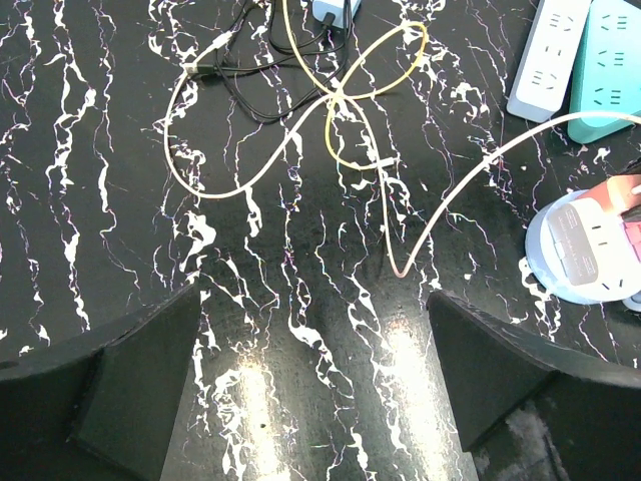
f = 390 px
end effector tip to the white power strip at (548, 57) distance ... 38.2 centimetres
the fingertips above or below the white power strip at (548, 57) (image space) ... below
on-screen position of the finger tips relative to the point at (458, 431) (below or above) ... above
